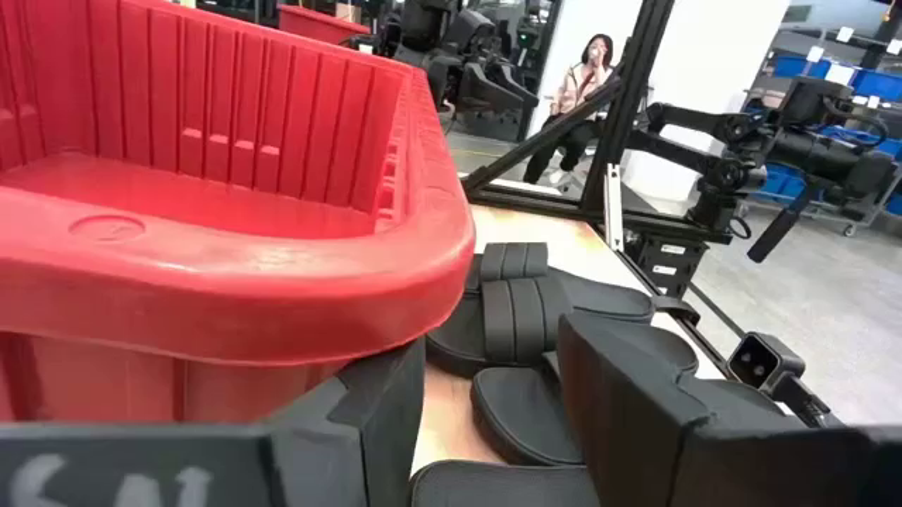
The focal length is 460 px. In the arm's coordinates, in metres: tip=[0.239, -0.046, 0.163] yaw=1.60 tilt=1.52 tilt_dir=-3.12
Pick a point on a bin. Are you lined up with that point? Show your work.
Bin: pixel (179, 286)
Going straight down, the gripper lands: below the image
Offset right in the image: about -0.058 m
Offset up in the image: about -0.030 m (as if seen from straight overhead; perspective puts the point's pixel above the landing spot)
Image right, in the arm's axes = (cos(yaw), sin(yaw)) = (cos(1.60), sin(1.60)) = (-0.029, 1.000)
Image up, in the arm's axes = (-sin(yaw), cos(yaw)) = (-1.000, -0.029)
Move = offset right * image right + offset up * image up = -0.058 * (-0.029, 1.000) + (-0.030) * (-1.000, -0.029) = (0.032, -0.057) m
Goal = tip + move = (0.239, -0.046) + (0.032, -0.057) = (0.271, -0.103) m
Length of the move = sqrt(0.032^2 + (-0.057)^2) = 0.065 m
Lined up (within 0.02 m)? 0.065 >= 0.02, so no
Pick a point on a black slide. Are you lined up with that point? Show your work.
Black slide: pixel (515, 393)
Going straight down, the gripper lands: below the image
Offset right in the image: about 0.065 m
Offset up in the image: about 0.170 m
Image right, in the arm's axes = (cos(yaw), sin(yaw)) = (cos(1.60), sin(1.60)) = (-0.029, 1.000)
Image up, in the arm's axes = (-sin(yaw), cos(yaw)) = (-1.000, -0.029)
Move = offset right * image right + offset up * image up = 0.065 * (-0.029, 1.000) + 0.170 * (-1.000, -0.029) = (-0.172, 0.060) m
Goal = tip + move = (0.239, -0.046) + (-0.172, 0.060) = (0.067, 0.014) m
Length of the move = sqrt((-0.172)^2 + 0.060^2) = 0.182 m
Lined up (within 0.02 m)? 0.182 >= 0.02, so no
